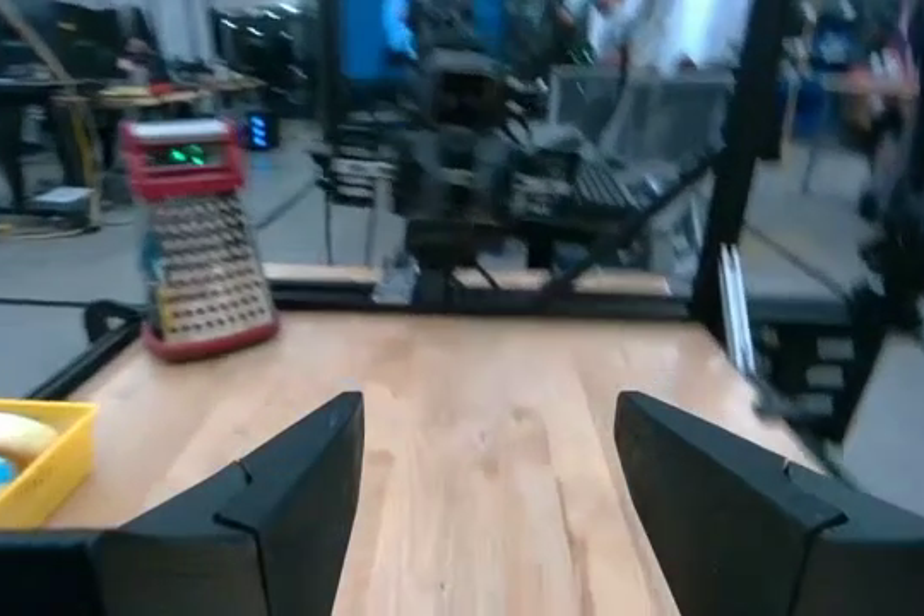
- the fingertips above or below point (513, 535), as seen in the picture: Above
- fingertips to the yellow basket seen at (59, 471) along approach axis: 10 in
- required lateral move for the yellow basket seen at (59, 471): Left
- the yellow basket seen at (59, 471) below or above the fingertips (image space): Below
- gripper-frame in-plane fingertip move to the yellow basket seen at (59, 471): 12 in left, 8 in down
